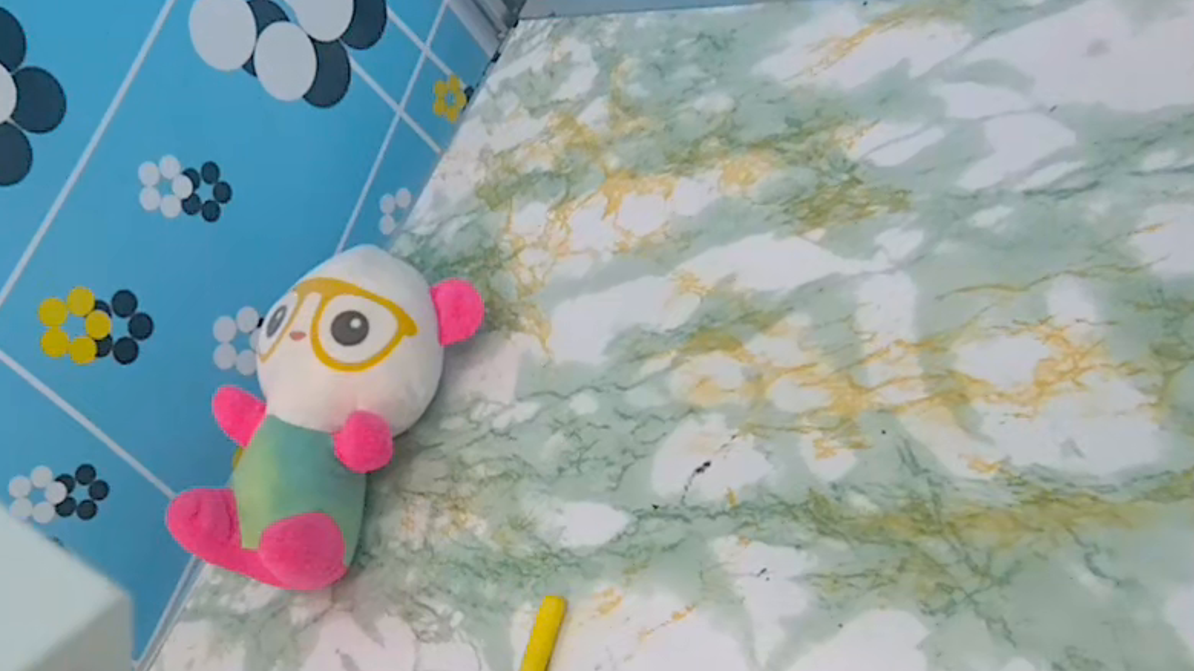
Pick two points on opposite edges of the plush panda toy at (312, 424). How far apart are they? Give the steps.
True size ≈ 18.6 cm
Edge pixels: (233, 570), (401, 262)
Apparent size = √((401 - 233)² + (570 - 262)²) = 351 px
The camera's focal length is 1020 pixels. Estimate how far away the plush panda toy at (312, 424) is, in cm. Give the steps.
Distance from the camera = focal length × true size / apparent size = 1020 × 18.6 / 351 = 54.1 cm
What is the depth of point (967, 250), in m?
0.427
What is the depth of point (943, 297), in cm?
42.4
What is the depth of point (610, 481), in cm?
49.2
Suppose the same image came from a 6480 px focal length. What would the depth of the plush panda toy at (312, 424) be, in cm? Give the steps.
Distance from the camera = focal length × true size / apparent size = 6480 × 18.6 / 351 = 343.4 cm
